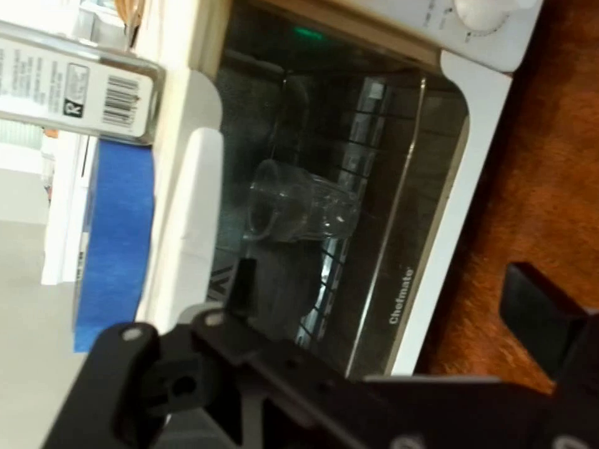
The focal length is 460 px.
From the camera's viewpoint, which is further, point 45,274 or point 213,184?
point 45,274

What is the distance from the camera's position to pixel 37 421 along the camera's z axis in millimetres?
1524

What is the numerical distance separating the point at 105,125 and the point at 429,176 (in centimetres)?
19.4

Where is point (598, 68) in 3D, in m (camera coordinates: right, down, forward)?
(0.155, -0.081, 0.241)

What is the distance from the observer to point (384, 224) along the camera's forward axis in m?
0.335

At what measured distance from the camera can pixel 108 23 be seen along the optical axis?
1.760 m

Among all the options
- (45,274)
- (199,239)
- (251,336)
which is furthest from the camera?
(45,274)

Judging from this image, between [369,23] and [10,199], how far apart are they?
7.850 ft

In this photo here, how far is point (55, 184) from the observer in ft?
5.780

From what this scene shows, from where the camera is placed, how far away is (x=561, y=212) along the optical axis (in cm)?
24.9

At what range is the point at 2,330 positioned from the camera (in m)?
1.740

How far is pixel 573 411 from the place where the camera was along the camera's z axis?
7.7cm

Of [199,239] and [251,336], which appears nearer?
[251,336]

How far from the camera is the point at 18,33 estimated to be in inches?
7.66

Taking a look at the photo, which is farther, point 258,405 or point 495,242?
point 495,242

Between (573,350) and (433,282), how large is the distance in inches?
7.52

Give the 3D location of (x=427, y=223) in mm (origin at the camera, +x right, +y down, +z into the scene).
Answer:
(80, -1, 290)

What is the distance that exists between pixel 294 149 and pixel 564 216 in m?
0.259

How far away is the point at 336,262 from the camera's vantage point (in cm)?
37.9

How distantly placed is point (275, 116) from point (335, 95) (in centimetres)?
8.9

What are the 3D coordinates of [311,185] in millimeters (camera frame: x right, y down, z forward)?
(7, -24, 287)

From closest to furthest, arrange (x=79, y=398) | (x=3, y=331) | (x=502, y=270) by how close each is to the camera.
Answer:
(x=79, y=398) < (x=502, y=270) < (x=3, y=331)

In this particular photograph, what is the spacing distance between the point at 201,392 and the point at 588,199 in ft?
0.717
